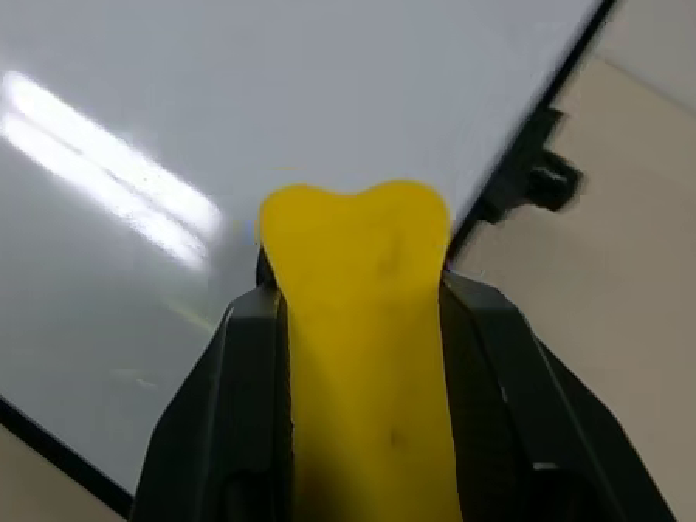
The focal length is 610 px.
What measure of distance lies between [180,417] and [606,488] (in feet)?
0.148

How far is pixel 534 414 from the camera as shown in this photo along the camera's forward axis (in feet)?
0.221

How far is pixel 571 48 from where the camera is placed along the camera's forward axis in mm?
134

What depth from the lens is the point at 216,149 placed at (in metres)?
0.122

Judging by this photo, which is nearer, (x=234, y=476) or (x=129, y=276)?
(x=234, y=476)

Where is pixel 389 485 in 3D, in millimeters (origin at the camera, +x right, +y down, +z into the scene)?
(5, 30, 83)

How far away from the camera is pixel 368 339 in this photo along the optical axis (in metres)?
0.091

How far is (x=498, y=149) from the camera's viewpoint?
13.0cm

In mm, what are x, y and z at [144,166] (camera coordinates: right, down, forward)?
(-41, -19, 119)

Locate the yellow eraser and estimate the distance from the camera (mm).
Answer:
(365, 338), 91 mm

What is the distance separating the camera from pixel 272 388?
0.069 meters

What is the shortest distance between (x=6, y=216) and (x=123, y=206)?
0.022m

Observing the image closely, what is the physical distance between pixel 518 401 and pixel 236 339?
0.115 ft

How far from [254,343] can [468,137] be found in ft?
0.242

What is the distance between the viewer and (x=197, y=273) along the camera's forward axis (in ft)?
0.382

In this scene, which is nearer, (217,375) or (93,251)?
(217,375)

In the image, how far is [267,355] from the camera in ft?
0.244

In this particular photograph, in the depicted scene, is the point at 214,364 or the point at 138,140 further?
the point at 138,140
